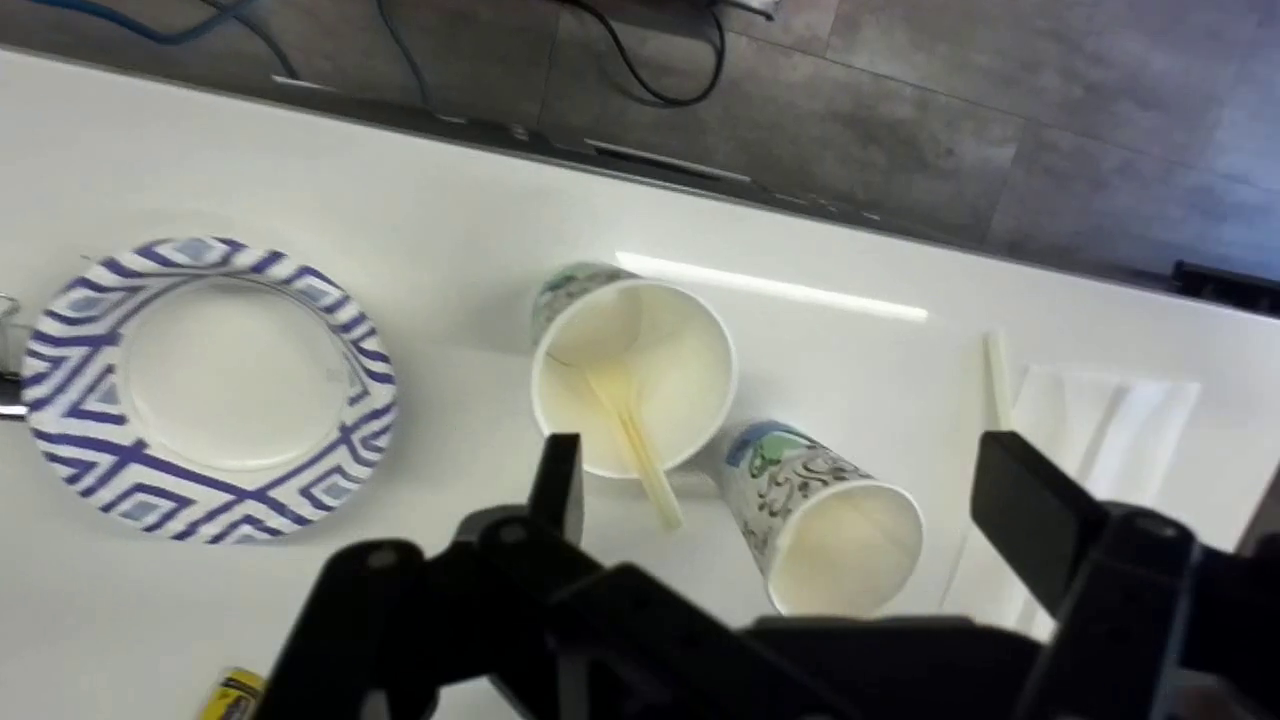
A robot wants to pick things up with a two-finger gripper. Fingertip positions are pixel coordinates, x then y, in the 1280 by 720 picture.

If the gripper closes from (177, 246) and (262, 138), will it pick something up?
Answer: No

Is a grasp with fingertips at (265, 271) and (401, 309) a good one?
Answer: No

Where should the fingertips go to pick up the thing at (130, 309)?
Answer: [[49, 278], [159, 338]]

